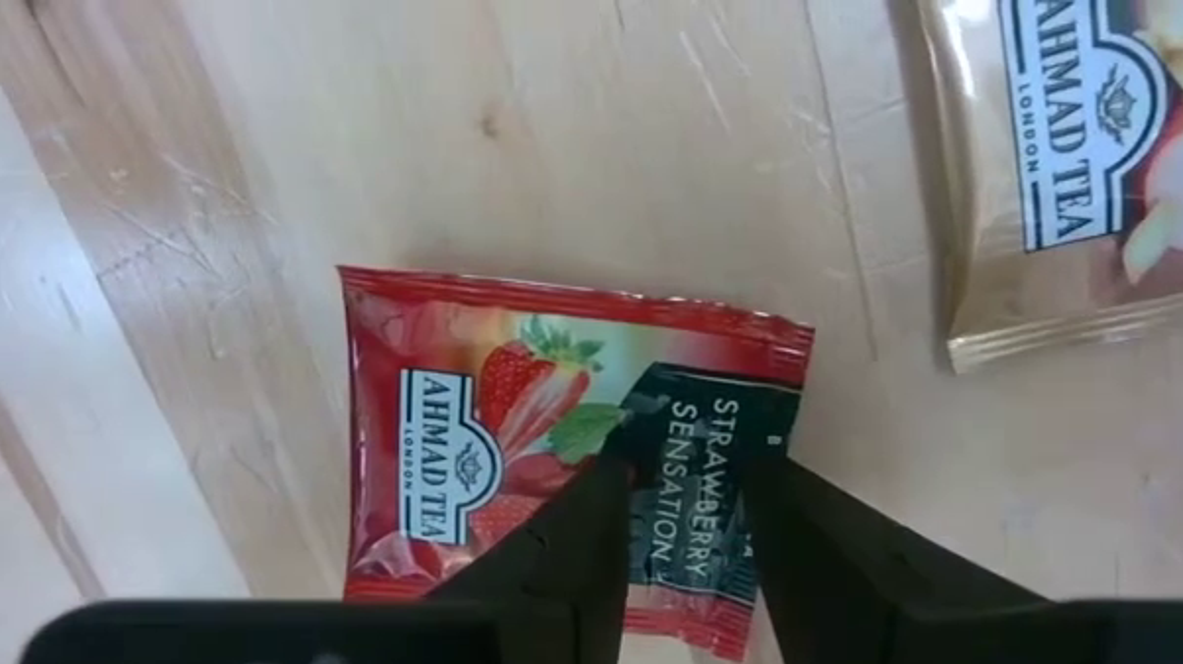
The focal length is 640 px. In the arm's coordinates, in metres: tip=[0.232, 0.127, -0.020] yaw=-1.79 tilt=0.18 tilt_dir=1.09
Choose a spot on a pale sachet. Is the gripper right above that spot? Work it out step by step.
Pale sachet: at (1099, 158)
Spot straight below the gripper: (691, 467)
Offset right in the picture ≈ 0.048 m
Offset up in the picture ≈ 0.052 m
Picture right, in the arm's axes = (cos(yaw), sin(yaw)) = (cos(-1.79), sin(-1.79)) = (-0.217, -0.976)
Picture up, in the arm's axes = (-sin(yaw), cos(yaw)) = (0.976, -0.217)
Move = offset right × picture right + offset up × picture up = 0.048 × (-0.217, -0.976) + 0.052 × (0.976, -0.217) = (0.040, -0.058) m
Target = tip + move = (0.232, 0.127) + (0.040, -0.058) = (0.272, 0.069) m
Distance to move = √(0.040² + (-0.058)²) = 0.070 m
Lined up (within 0.02 m)? 0.070 ≥ 0.02, so no
